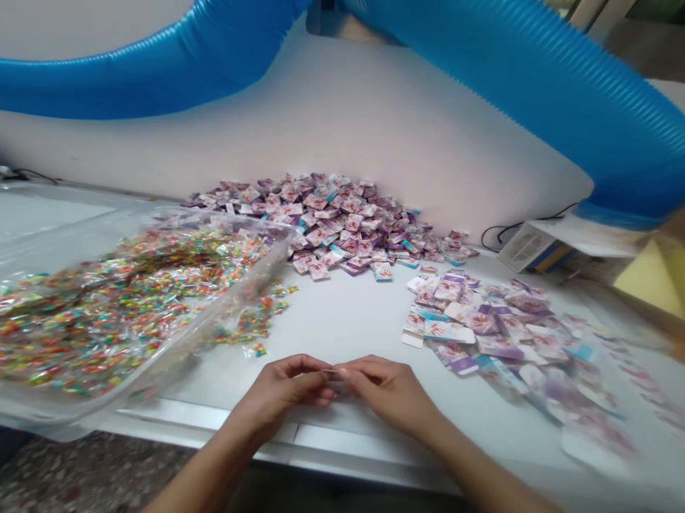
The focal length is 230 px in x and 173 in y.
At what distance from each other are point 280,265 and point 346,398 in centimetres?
36.6

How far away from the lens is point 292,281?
1.743 ft

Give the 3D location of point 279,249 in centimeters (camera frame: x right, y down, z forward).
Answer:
(-12.9, -2.0, 48.2)

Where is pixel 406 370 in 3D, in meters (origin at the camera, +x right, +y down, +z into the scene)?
(0.078, 0.182, 0.267)

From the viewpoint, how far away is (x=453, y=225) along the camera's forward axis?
77.6 centimetres

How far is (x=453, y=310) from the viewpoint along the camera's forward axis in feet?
1.408

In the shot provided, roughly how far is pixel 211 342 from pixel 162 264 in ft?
0.812

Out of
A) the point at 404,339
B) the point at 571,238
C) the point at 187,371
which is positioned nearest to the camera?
the point at 187,371

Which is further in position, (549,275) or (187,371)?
(549,275)

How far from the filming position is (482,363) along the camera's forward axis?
1.167 feet

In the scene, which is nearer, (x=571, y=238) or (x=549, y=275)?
(x=571, y=238)

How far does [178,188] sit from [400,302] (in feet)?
3.067

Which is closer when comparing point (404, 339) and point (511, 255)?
point (404, 339)

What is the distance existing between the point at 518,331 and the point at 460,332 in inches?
4.33

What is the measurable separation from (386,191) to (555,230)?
474 mm

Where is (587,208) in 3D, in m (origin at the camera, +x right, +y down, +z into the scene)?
(0.559, -0.147, 0.485)

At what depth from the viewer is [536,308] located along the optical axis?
43.1 cm

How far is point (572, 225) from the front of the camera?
511 mm

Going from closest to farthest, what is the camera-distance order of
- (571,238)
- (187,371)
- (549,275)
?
(187,371) → (571,238) → (549,275)

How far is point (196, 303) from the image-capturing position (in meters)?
0.445

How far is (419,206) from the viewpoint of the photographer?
748 millimetres

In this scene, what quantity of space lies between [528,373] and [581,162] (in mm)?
559

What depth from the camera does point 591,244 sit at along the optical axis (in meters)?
0.475
